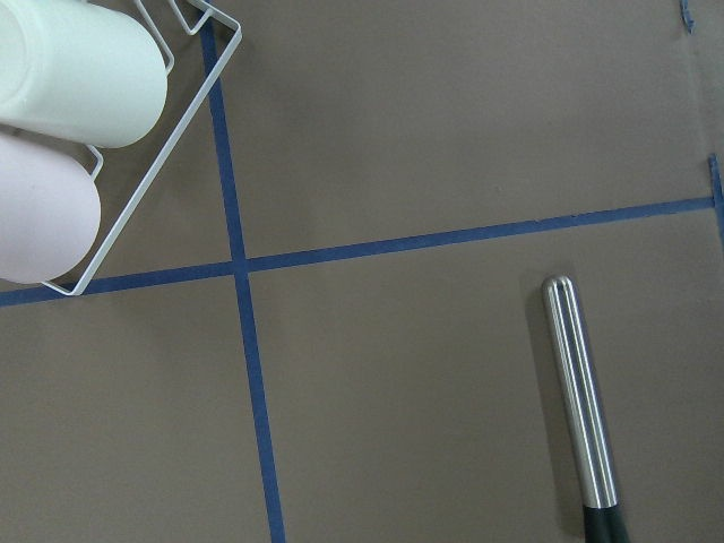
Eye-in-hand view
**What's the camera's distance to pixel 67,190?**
It's 26.6 cm away.

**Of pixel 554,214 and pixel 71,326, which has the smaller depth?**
Closer: pixel 71,326

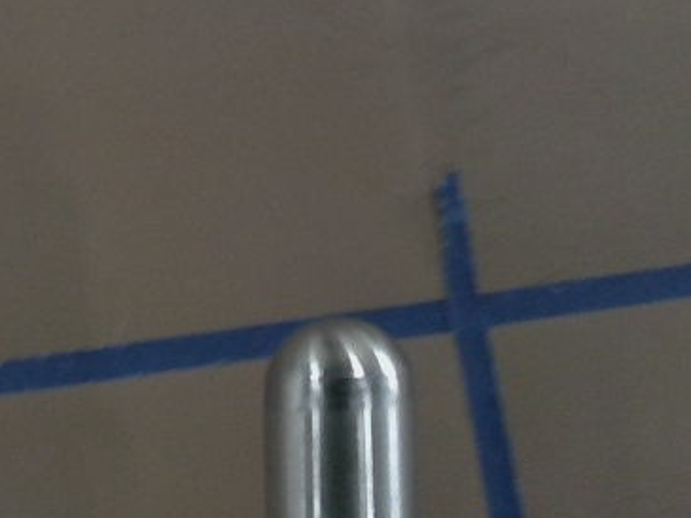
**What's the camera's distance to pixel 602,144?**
It's 24.1 cm away.

